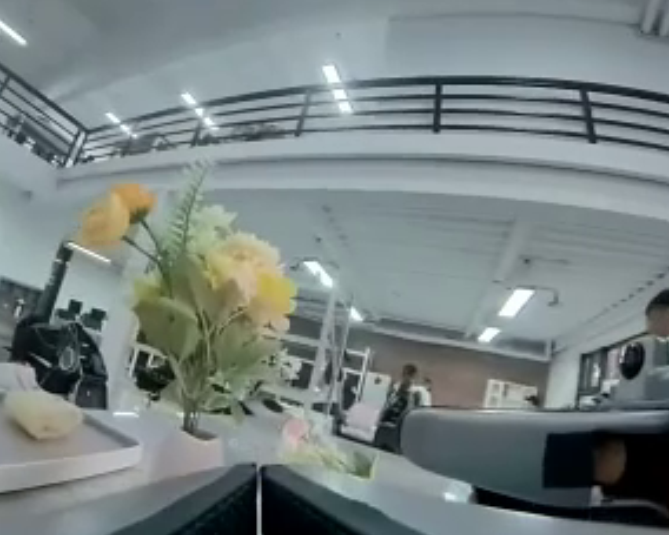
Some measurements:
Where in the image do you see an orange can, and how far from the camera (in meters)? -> not found
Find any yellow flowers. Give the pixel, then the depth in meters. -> (194, 300), 0.2m
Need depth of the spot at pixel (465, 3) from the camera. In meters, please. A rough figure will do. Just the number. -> 3.2
